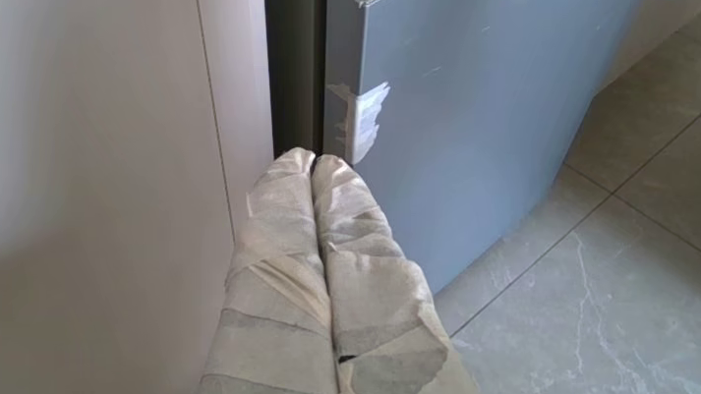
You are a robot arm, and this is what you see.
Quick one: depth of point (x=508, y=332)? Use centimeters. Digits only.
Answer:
122.9
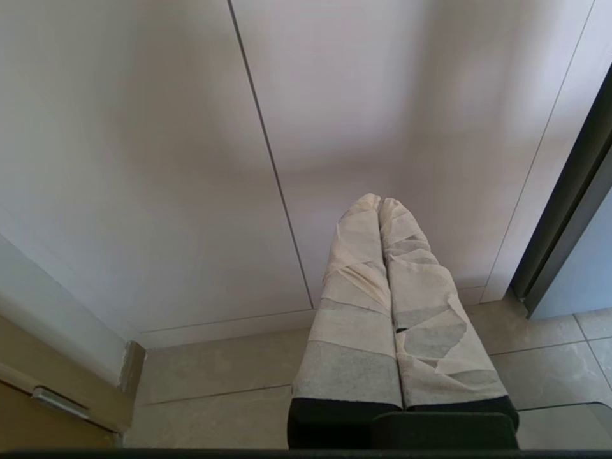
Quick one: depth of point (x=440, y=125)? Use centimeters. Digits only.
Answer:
64.9
